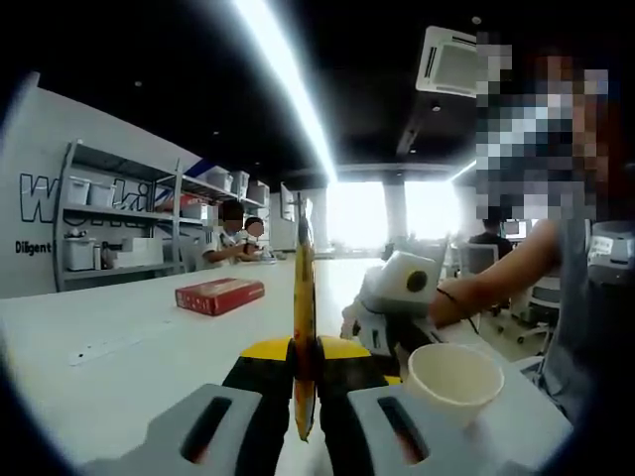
Give the depth of pixel (349, 137) relative to the camera. (in cm) Answer: The depth is 350 cm.
Compared to pixel (288, 68), how much farther from the lens is pixel (156, 156) (cm)? Answer: Pixel (156, 156) is 75 cm farther back.
Which sits in front relative to the camera, pixel (435, 108) or pixel (290, 127)? Answer: It's pixel (435, 108).
Looking at this photo, what's the depth of pixel (374, 191) (cm)? Answer: 486 cm.
What's the depth to pixel (426, 327) (cm)? Answer: The camera is 18 cm from pixel (426, 327).
So how far is pixel (374, 191) from pixel (156, 156) (cm)? Answer: Around 463 cm, point to point.
